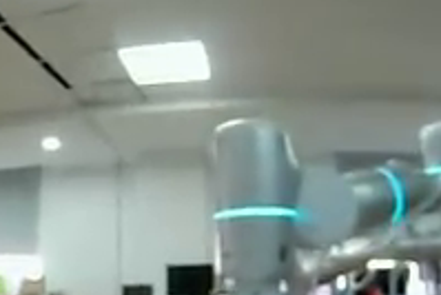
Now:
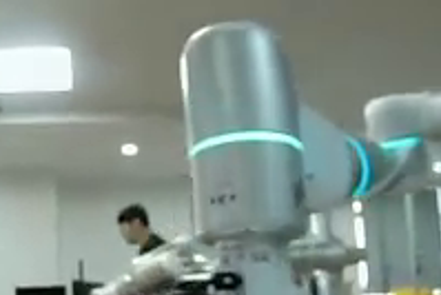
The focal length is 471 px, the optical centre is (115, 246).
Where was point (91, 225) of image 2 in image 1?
hidden
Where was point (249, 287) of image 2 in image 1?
out of view
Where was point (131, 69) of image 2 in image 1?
[263, 57]
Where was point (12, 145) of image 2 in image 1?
[158, 130]
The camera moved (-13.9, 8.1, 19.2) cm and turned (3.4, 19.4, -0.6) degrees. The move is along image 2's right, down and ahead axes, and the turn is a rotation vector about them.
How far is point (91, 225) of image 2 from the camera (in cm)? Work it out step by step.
Match in image 1: hidden, so can't triangulate
Estimated depth ≈ 514.3 cm
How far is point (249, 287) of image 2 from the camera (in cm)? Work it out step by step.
Match in image 1: out of view, so can't triangulate
Estimated depth ≈ 34.5 cm
